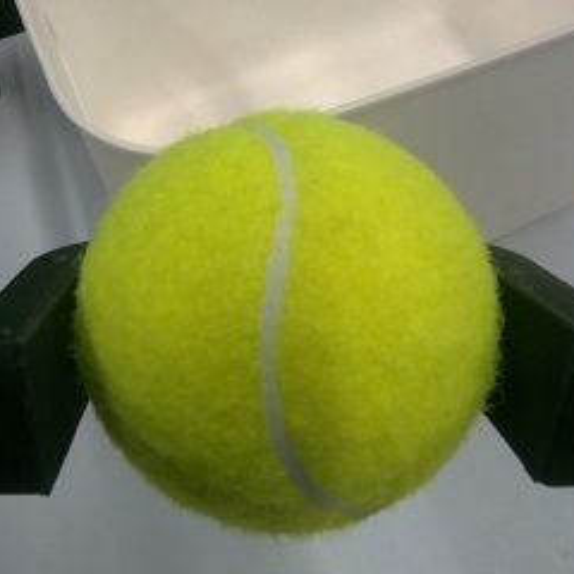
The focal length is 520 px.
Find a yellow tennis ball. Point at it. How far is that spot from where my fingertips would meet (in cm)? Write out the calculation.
Where the fingertips would meet: at (277, 317), depth ≈ 11.2 cm
Yellow tennis ball: at (288, 319), depth ≈ 6.5 cm
Forward = object depth - fingertip depth = 6.5 - 11.2 = -4.7 cm
Right of the fingertips ≈ -0.2 cm
Down from the fingertips ≈ -0.2 cm
Total distance = √(forward² + right² + down²) = √((-4.7)² + (-0.2)² + (-0.2)²) = 4.7 cm
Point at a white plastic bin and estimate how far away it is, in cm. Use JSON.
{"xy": [522, 89], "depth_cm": 13.8}
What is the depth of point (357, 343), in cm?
6.6
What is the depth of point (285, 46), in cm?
31.4
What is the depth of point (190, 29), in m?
0.286
